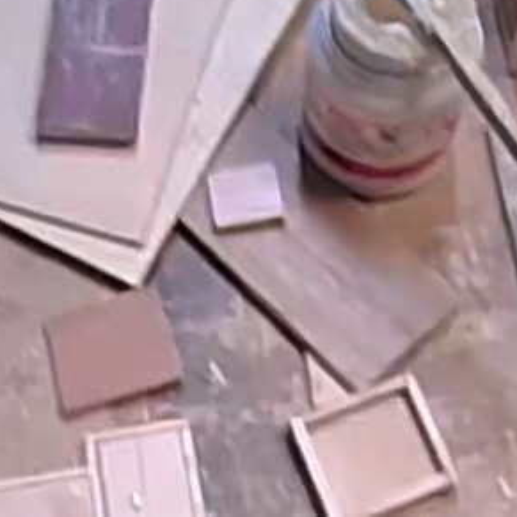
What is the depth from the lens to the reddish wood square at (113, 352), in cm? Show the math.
Opposite edges: (52, 368), (172, 331)
True size across the view ≈ 6.2 cm
Size in the image = √((172 - 52)² + (368 - 331)²) = 126 px
Focal length ≈ 1290 px
Distance from the camera = focal length · true size / size in the image = 1290 · 6.2 / 126 = 63.5 cm
